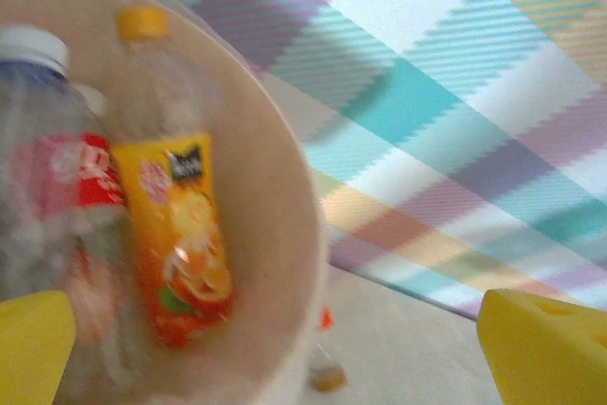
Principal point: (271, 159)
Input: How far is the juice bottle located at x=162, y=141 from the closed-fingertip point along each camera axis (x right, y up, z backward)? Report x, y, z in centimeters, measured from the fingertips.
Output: -6.6, 4.5, -14.6
